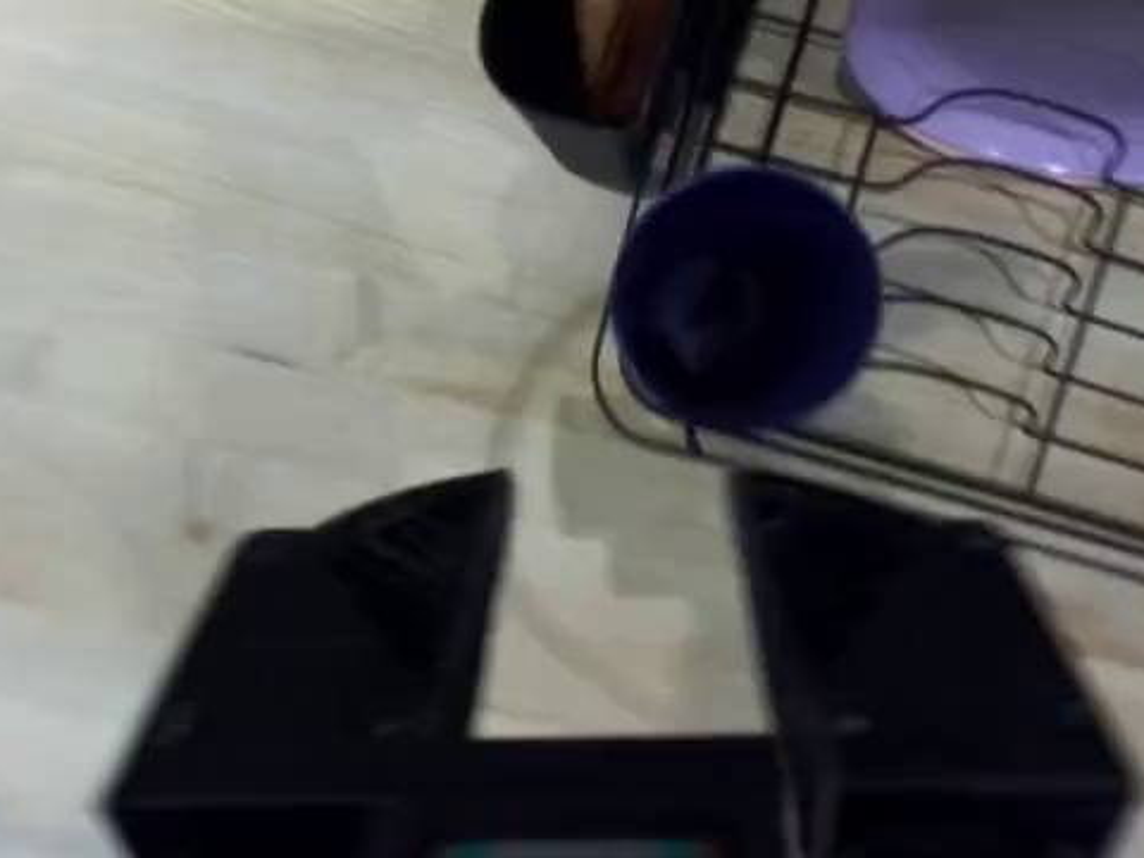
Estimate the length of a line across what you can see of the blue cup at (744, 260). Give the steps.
Real size ≈ 8.7 cm
Edge pixels: (744, 170), (744, 427)
Size in pixels = 427 - 170 = 257 px
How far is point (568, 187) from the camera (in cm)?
38.0
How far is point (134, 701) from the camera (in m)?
0.40
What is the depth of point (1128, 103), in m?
0.33
